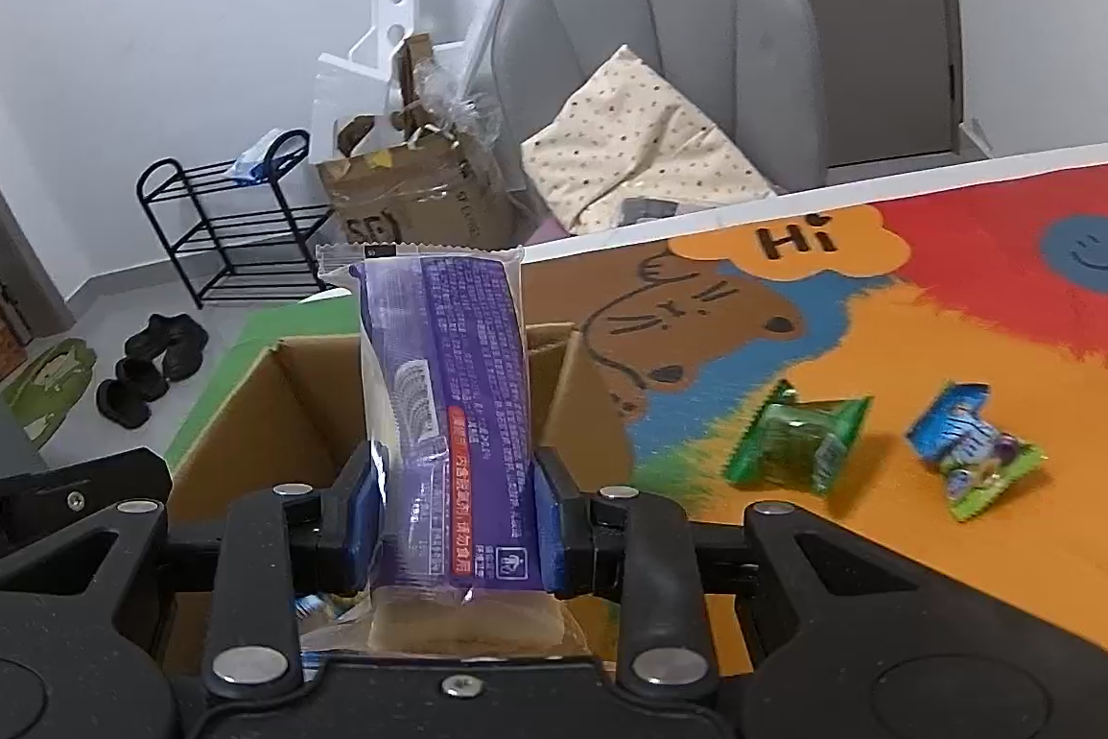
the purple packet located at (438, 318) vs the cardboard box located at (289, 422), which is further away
The cardboard box, it's more distant.
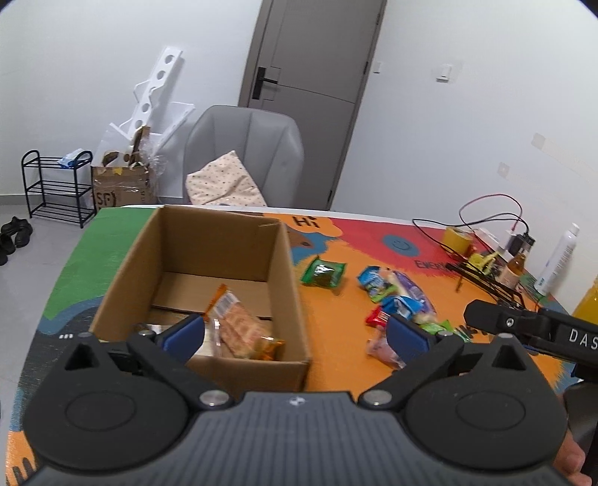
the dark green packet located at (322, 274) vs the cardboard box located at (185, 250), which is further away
The dark green packet, it's more distant.
